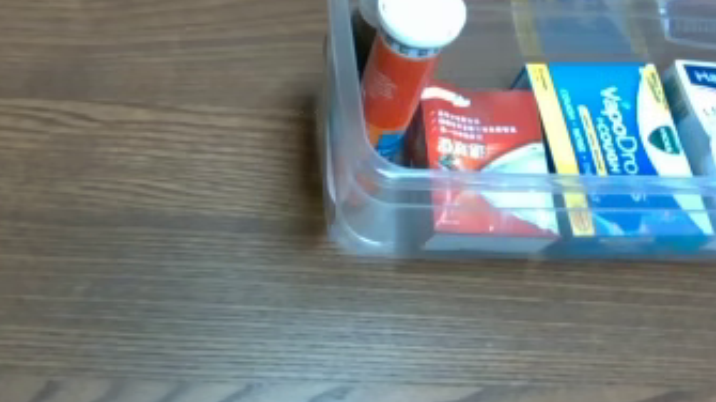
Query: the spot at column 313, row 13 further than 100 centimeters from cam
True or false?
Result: False
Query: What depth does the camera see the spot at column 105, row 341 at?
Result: Close to 12.6 inches.
